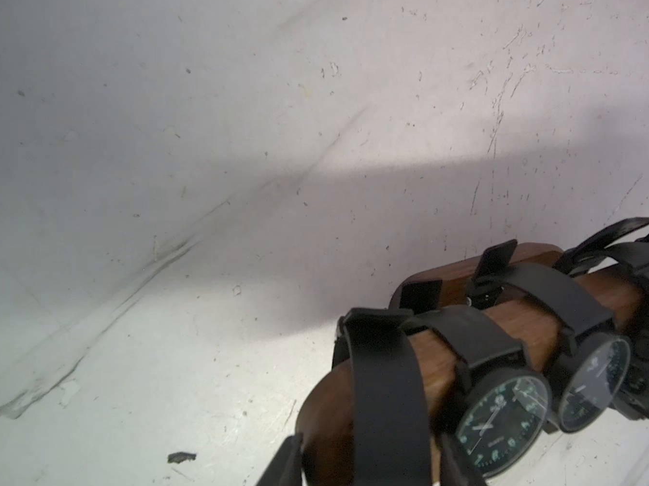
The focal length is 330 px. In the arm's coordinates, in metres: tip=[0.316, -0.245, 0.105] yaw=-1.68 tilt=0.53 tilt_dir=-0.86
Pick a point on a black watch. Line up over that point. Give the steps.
Black watch: at (383, 385)
Where the gripper would land: (374, 454)
Error right in the picture ≈ -0.004 m
Error up in the picture ≈ 0.027 m
Picture right, in the arm's axes = (cos(yaw), sin(yaw)) = (cos(-1.68), sin(-1.68)) = (-0.109, -0.994)
Picture up, in the arm's axes = (-sin(yaw), cos(yaw)) = (0.994, -0.109)
Move = error right × picture right + error up × picture up = -0.004 × (-0.109, -0.994) + 0.027 × (0.994, -0.109) = (0.027, 0.001) m
Target = tip + move = (0.316, -0.245) + (0.027, 0.001) = (0.343, -0.244) m
Distance to move = √(0.027² + 0.001²) = 0.027 m
Lined up already (within 0.02 m)? 0.027 ≥ 0.02, so no
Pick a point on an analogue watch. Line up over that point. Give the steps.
Analogue watch: at (502, 422)
Where the gripper would land: (374, 454)
Error right in the picture ≈ 0.034 m
Error up in the picture ≈ 0.010 m
Picture right, in the arm's axes = (cos(yaw), sin(yaw)) = (cos(-1.68), sin(-1.68)) = (-0.109, -0.994)
Picture up, in the arm's axes = (-sin(yaw), cos(yaw)) = (0.994, -0.109)
Move = error right × picture right + error up × picture up = 0.034 × (-0.109, -0.994) + 0.010 × (0.994, -0.109) = (0.006, -0.035) m
Target = tip + move = (0.316, -0.245) + (0.006, -0.035) = (0.322, -0.280) m
Distance to move = √(0.006² + (-0.035)²) = 0.036 m
Lined up already (within 0.02 m)? 0.036 ≥ 0.02, so no
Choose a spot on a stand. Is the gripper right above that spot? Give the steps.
Stand: at (537, 326)
Where the gripper would land: (374, 454)
Error right in the picture ≈ 0.056 m
Error up in the picture ≈ 0.031 m
Picture right, in the arm's axes = (cos(yaw), sin(yaw)) = (cos(-1.68), sin(-1.68)) = (-0.109, -0.994)
Picture up, in the arm's axes = (-sin(yaw), cos(yaw)) = (0.994, -0.109)
Move = error right × picture right + error up × picture up = 0.056 × (-0.109, -0.994) + 0.031 × (0.994, -0.109) = (0.025, -0.059) m
Target = tip + move = (0.316, -0.245) + (0.025, -0.059) = (0.341, -0.304) m
Distance to move = √(0.025² + (-0.059)²) = 0.064 m
Lined up (within 0.02 m)? 0.064 ≥ 0.02, so no
